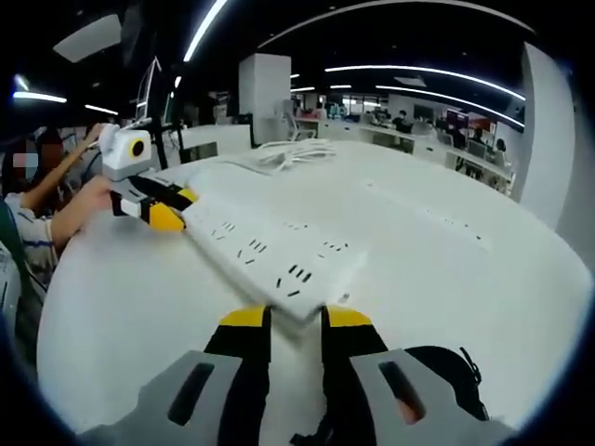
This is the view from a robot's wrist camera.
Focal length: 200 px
Prompt: Locate a desk and estimate the distance from the camera (mm).
Response: 316,190, 327 mm

Prompt: Where in the image can you see any strip?
Response: 265,251

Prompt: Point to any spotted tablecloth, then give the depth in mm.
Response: Spotted tablecloth not found

